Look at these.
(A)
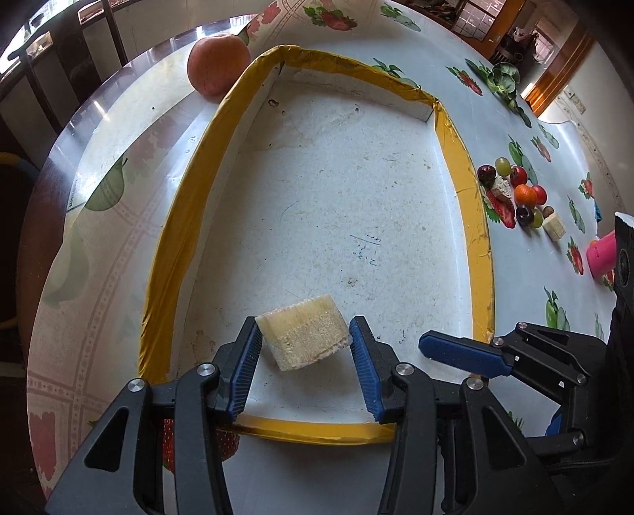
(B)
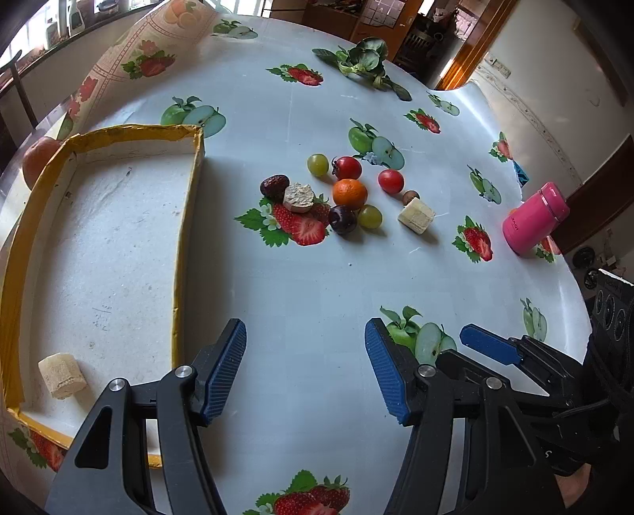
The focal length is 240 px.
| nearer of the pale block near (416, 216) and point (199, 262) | Point (199, 262). |
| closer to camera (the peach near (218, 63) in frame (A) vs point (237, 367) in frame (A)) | Point (237, 367) in frame (A). |
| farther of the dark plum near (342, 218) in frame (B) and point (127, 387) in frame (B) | The dark plum near (342, 218) in frame (B). |
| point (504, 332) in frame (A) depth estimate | 15 centimetres. |
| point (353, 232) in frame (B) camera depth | 24 centimetres. |
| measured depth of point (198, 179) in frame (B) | 20 centimetres. |
